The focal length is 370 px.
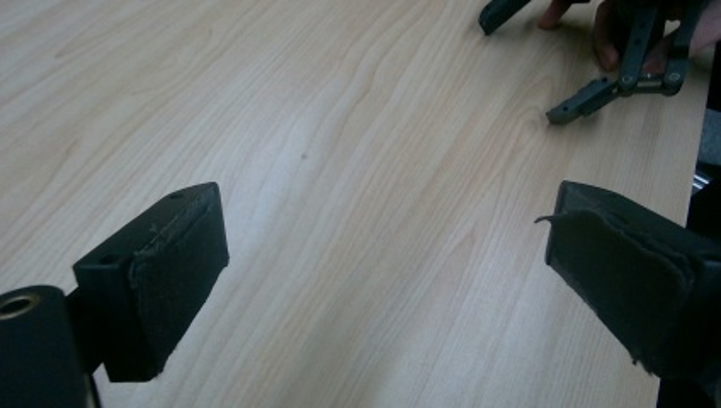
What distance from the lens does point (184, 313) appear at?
75 millimetres

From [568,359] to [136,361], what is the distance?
8.13 inches

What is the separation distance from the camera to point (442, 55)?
28.5cm

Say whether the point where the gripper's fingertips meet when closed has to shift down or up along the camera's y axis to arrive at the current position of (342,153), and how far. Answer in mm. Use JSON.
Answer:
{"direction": "up", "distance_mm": 34}

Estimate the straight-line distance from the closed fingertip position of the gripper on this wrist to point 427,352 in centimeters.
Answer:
11.1

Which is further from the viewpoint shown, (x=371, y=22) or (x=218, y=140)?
(x=371, y=22)

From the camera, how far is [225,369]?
0.177 meters

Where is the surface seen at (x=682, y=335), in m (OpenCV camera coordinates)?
(0.052, 0.021, 0.060)

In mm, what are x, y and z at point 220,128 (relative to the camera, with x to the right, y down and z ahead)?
(-90, -49, 236)

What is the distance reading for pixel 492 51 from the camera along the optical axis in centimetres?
29.3

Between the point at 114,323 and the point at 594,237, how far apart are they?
3.66 inches

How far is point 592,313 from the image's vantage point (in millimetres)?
207

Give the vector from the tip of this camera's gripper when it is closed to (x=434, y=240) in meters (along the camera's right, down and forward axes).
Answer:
(0.033, 0.019, 0.105)

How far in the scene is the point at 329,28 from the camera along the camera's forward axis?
286 mm

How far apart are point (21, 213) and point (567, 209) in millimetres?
261

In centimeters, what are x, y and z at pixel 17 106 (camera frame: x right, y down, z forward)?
(-21.4, -6.1, 22.9)

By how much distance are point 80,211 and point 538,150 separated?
0.286 metres

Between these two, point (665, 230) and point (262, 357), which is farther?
point (262, 357)

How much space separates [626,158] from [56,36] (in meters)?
0.409

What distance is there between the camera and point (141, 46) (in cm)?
26.0

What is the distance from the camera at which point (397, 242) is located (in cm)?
21.4

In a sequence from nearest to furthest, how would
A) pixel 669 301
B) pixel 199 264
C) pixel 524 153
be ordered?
1. pixel 669 301
2. pixel 199 264
3. pixel 524 153

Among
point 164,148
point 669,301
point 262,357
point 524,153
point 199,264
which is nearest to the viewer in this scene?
point 669,301

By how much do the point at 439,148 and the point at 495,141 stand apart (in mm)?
42

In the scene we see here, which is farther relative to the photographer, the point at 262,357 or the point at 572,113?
the point at 572,113

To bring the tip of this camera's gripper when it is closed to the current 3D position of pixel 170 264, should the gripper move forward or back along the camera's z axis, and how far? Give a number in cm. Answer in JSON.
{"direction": "back", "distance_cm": 4.1}

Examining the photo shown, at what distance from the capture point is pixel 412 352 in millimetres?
189
